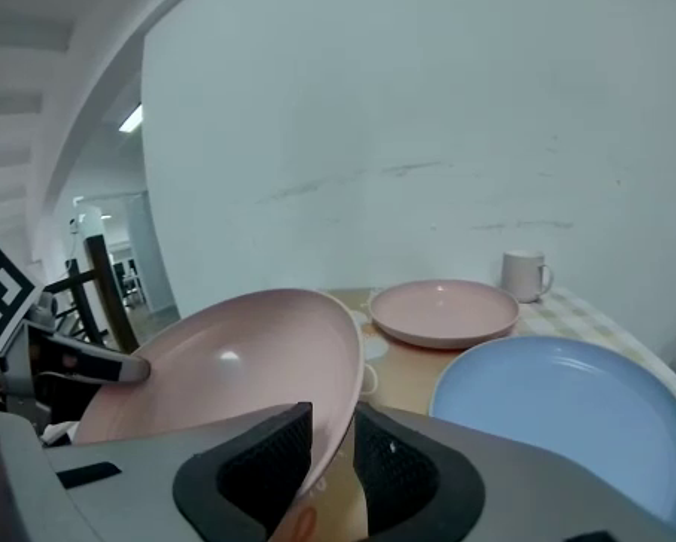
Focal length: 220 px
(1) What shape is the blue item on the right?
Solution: Round
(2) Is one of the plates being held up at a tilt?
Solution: Yes, it is
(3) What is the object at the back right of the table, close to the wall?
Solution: A mug
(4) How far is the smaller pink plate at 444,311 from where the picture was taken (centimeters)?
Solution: 38.2
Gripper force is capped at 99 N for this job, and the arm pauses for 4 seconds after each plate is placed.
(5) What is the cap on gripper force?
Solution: 99 N
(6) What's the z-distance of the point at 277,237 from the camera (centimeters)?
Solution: 64.4
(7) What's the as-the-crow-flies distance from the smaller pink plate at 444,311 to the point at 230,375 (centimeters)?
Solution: 35.6
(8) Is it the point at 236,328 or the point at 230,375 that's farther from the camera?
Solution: point at 236,328
